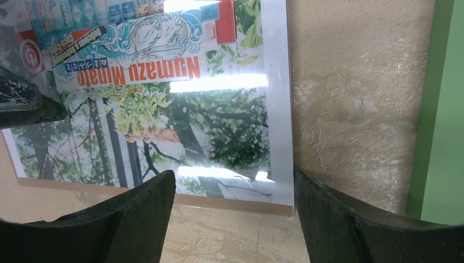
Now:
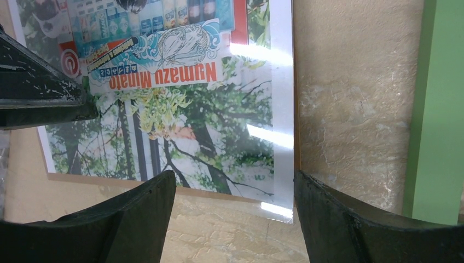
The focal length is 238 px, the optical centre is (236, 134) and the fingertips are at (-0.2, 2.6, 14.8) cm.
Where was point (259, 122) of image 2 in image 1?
[252, 123]
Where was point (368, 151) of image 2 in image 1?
[369, 154]
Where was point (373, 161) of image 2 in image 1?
[374, 165]
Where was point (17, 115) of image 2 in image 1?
out of view
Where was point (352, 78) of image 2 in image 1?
[352, 71]
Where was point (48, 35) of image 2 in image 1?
[4, 23]
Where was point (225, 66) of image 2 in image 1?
[210, 60]
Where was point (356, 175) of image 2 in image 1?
[355, 180]
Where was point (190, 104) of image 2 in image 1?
[172, 104]
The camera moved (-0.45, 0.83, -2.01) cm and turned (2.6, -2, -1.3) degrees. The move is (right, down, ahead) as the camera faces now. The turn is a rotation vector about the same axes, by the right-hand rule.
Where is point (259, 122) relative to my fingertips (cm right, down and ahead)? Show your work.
In image 1: (252, 123)
Lens distortion: small
Corrected for the turn = (252, 123) rotated by (-2.6, 2, 1.3) degrees = (260, 134)
Parallax in y = 134 - 122 = 12 px
Pixels from centre = 134 - 134 = 0 px
Depth = (focal length * move down - pixels from centre * move ahead) / parallax = (238 * 0.83 - 0 * (-2.01)) / 12 = (197.54 - 0) / 12 = 197.54 / 12 = 16.5 cm
Right of the camera = (x - centre x) * depth / focal length = (259 - 236) * 16.5 / 238 = 1.6 cm
Down from the camera = (y - centre y) * depth / focal length = (122 - 134) * 16.5 / 238 = -0.8 cm
Offset = (right, down, depth) - fingertips = (1.6, -0.8, 16.5) - (-0.2, 2.6, 14.8) = (1.8, -3.4, 1.7) cm
Would closing now pinch that exact spot? no
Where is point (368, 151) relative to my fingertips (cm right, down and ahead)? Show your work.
In image 1: (369, 154)
Lens distortion: small
Corrected for the turn = (369, 154) rotated by (-2.6, 2, 1.3) degrees = (380, 169)
Parallax in y = 169 - 151 = 18 px
Pixels from centre = 169 - 134 = 35 px
Depth = (focal length * move down - pixels from centre * move ahead) / parallax = (238 * 0.83 - 35 * (-2.01)) / 18 = (197.54 - (-70.35)) / 18 = 267.89 / 18 = 14.9 cm
Right of the camera = (x - centre x) * depth / focal length = (368 - 236) * 14.9 / 238 = 8.3 cm
Down from the camera = (y - centre y) * depth / focal length = (151 - 134) * 14.9 / 238 = 1.1 cm
Offset = (right, down, depth) - fingertips = (8.3, 1.1, 14.9) - (-0.2, 2.6, 14.8) = (8.5, -1.5, 0.1) cm
Would closing now pinch that exact spot? no
